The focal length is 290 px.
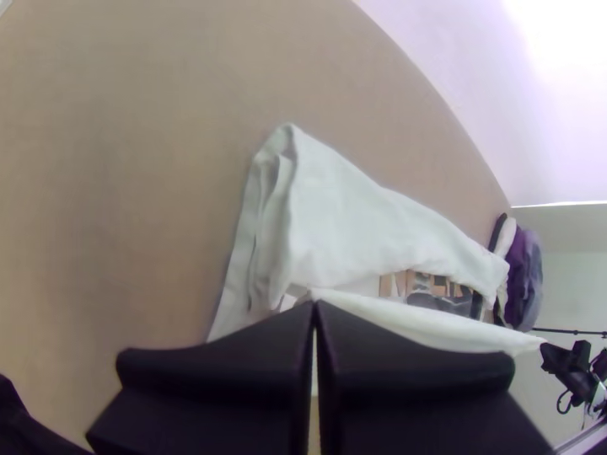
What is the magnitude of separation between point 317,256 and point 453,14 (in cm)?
50.2

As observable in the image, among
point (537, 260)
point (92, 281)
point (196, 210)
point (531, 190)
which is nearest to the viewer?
point (92, 281)

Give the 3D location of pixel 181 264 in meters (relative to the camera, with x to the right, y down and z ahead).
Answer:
(-0.079, 0.024, 0.175)

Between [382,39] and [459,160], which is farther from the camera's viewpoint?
[459,160]

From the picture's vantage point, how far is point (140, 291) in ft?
0.512

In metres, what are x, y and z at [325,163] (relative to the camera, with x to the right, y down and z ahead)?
(0.017, -0.049, 0.220)

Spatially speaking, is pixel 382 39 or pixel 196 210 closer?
pixel 196 210

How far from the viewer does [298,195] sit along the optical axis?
19.9 cm

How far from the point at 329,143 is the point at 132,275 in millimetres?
200

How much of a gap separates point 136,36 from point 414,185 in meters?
0.351

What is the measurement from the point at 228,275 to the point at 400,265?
0.573 feet

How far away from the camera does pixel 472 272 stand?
0.427m

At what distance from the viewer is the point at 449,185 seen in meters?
0.445

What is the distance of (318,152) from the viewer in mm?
214

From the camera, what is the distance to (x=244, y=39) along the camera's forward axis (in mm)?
208

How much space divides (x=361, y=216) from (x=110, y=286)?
20.0 cm

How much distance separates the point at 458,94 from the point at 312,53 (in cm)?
48.8

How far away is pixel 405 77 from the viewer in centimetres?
37.6

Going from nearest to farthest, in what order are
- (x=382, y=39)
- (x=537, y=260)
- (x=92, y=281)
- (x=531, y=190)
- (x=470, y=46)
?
(x=92, y=281) → (x=382, y=39) → (x=470, y=46) → (x=537, y=260) → (x=531, y=190)

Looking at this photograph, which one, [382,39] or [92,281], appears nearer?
[92,281]

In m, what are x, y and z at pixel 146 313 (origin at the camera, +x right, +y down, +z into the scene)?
(-0.099, 0.053, 0.157)

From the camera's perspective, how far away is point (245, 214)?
202mm

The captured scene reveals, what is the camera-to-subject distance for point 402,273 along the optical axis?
328 millimetres
